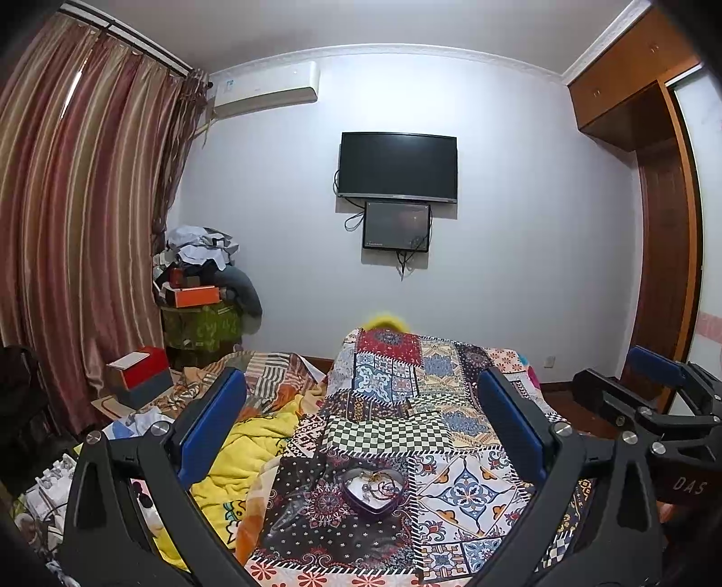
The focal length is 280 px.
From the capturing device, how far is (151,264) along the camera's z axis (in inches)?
58.51

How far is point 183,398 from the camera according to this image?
0.761 meters

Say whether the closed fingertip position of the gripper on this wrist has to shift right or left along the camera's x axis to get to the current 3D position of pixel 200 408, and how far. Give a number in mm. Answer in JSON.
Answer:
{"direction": "left", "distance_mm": 57}

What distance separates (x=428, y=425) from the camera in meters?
0.545

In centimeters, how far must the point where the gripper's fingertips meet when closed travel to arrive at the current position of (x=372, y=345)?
87.4

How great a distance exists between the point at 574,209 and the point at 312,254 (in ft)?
6.262

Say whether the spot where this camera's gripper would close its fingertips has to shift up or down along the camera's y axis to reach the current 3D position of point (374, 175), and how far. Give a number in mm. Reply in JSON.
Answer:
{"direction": "up", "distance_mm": 740}

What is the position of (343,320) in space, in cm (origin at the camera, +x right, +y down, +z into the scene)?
(-12.6, 19.6, 182.9)

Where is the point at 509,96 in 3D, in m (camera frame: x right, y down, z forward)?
(1.080, -1.425, 1.443)

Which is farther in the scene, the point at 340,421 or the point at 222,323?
the point at 222,323

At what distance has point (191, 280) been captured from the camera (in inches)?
56.42

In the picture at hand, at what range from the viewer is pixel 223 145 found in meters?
1.755

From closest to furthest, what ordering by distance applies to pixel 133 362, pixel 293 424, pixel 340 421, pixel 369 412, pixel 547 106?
pixel 340 421 < pixel 293 424 < pixel 369 412 < pixel 133 362 < pixel 547 106

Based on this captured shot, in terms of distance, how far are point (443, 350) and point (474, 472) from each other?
64.2cm

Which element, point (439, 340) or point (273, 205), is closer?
point (439, 340)

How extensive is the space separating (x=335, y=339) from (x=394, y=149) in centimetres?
130.2

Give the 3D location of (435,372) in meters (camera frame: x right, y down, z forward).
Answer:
(0.257, 0.286, 0.924)

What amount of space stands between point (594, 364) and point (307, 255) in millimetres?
2427

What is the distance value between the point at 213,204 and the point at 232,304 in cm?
79.3

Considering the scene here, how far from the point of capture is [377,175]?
5.236 feet

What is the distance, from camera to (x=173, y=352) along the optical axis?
1.540 metres

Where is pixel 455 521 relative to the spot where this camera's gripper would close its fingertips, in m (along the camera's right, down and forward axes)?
(0.145, 0.324, 0.172)

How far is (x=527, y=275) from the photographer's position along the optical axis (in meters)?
1.622

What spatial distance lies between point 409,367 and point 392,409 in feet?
0.737

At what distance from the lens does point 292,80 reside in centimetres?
148.9

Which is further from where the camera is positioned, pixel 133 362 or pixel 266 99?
pixel 266 99

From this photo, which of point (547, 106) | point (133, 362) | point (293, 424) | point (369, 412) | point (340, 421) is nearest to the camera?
point (340, 421)
